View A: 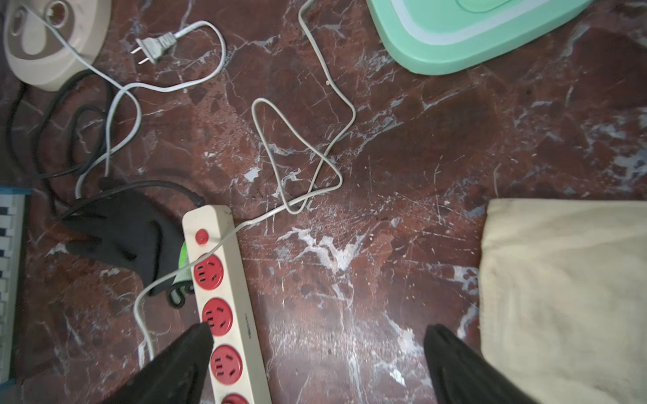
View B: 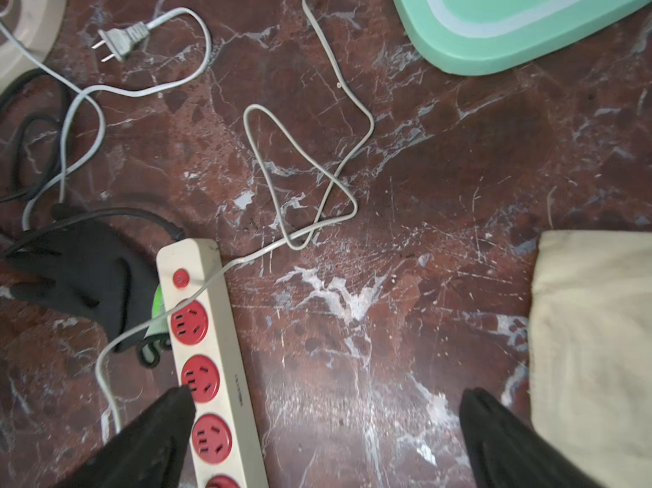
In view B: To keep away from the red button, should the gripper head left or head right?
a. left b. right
b.
